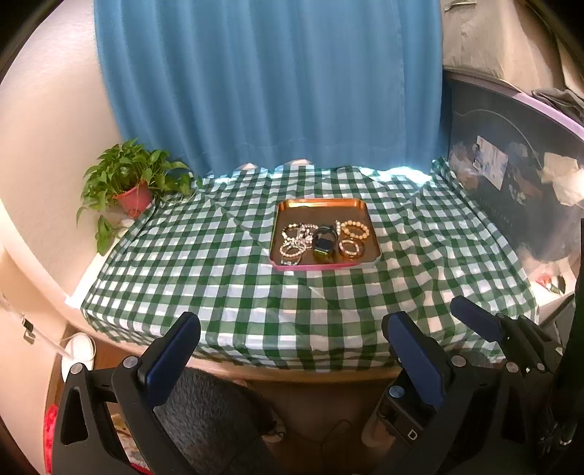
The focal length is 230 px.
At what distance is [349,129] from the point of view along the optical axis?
65.4 cm

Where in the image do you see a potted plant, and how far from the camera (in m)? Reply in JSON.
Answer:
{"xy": [131, 183], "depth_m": 0.622}

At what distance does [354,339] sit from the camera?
359mm

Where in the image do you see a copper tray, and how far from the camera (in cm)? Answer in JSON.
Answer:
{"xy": [321, 205], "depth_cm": 64.2}

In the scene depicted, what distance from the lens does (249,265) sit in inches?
19.79

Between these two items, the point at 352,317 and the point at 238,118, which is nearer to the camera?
the point at 352,317

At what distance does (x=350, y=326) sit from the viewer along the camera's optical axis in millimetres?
377

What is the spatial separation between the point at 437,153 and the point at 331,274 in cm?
68.3

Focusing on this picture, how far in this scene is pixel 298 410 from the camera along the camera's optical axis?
657mm

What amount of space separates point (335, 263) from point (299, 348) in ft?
0.671

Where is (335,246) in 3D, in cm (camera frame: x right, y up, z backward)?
(10.2, 0.2, -52.2)

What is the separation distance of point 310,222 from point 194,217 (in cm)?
36.8

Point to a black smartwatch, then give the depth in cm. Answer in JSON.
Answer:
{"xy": [324, 244], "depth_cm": 51.0}

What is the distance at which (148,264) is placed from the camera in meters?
0.541

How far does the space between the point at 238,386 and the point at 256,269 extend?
1.024ft

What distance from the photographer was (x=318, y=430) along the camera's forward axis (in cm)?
59.4

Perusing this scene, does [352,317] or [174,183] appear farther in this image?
[174,183]

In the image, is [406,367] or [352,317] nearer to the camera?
[406,367]

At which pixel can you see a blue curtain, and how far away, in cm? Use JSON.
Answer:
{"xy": [270, 84], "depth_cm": 59.0}

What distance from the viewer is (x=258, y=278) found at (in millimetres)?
477

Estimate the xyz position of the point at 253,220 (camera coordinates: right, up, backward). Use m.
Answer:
(-0.109, 0.073, -0.617)

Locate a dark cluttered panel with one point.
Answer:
(511, 183)
